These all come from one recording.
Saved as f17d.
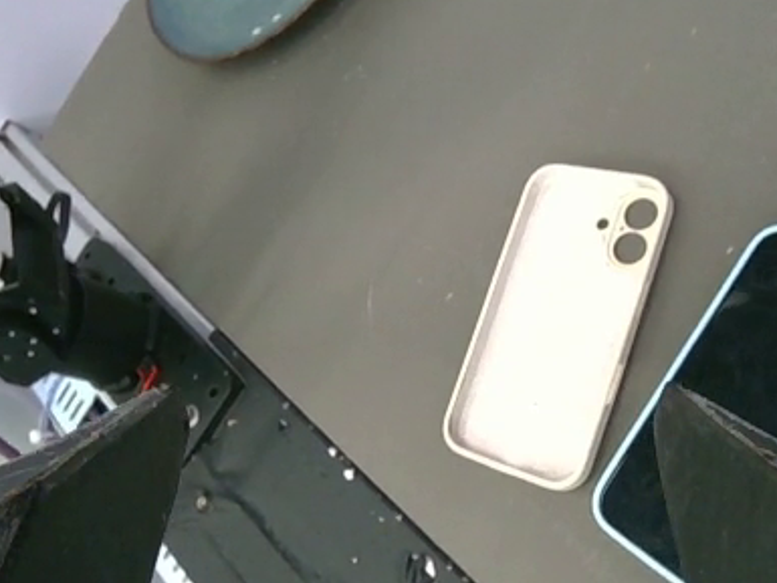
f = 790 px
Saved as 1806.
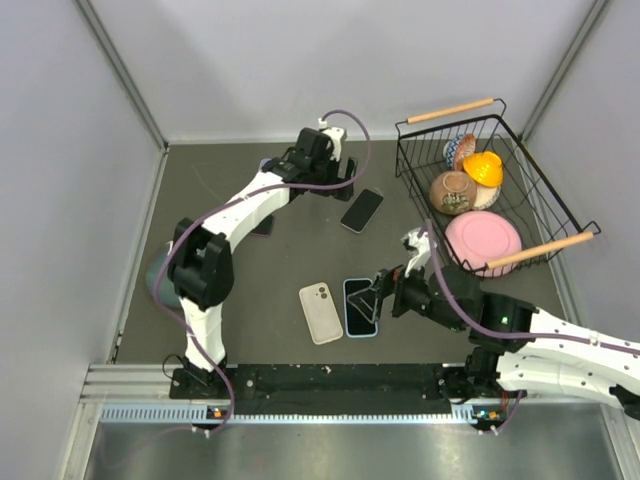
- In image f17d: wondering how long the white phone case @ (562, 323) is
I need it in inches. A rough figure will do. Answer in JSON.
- {"value_in": 6}
